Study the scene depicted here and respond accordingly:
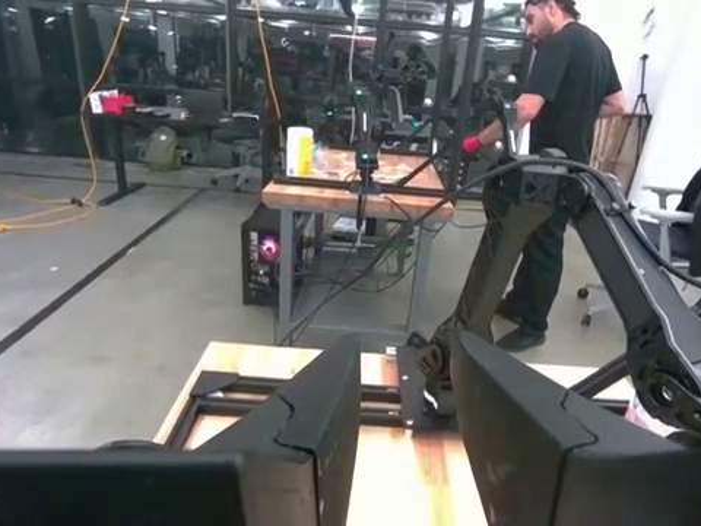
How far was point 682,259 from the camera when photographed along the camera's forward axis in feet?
7.717

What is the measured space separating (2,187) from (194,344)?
11.054 feet

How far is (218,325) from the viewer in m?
2.560

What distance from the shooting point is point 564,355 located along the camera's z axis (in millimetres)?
2413

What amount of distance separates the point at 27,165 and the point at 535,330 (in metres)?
5.060

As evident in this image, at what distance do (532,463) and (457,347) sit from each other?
1.46 inches

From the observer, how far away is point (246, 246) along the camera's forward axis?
2611mm

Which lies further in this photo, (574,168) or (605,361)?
(605,361)

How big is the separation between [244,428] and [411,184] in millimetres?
1997

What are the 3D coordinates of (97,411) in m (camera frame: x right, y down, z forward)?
(-1.018, 0.597, 1.922)

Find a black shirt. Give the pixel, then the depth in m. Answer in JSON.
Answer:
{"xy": [562, 119], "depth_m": 2.011}

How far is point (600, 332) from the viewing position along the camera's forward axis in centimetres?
264.9

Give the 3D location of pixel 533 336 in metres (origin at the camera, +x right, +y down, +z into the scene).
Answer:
(0.954, 0.384, 2.422)

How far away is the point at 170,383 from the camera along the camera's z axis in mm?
2100

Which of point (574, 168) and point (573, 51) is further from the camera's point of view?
point (573, 51)

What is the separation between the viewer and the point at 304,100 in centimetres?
438.9

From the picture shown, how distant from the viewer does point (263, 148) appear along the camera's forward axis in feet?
13.848

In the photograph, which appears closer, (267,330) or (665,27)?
(267,330)
